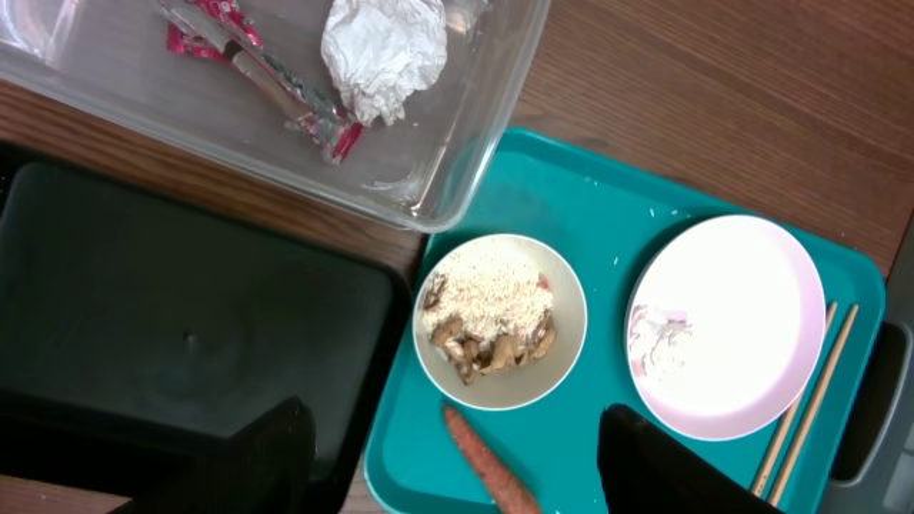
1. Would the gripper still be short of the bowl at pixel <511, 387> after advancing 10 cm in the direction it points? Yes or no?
yes
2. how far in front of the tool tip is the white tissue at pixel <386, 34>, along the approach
about 24.0 cm
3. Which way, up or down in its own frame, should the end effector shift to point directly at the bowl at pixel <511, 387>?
down
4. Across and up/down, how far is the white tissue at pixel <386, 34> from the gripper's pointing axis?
left by 4.4 cm and up by 7.1 cm
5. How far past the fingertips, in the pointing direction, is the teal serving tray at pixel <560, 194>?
about 27.0 cm
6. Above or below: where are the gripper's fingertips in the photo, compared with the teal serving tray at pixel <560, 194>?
below
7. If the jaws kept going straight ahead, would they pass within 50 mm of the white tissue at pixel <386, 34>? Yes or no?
no
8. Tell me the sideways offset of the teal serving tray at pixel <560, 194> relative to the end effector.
right by 7.7 cm
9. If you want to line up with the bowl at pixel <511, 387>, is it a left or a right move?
right
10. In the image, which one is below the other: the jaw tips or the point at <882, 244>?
the jaw tips
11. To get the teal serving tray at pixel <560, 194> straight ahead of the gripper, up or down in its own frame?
down
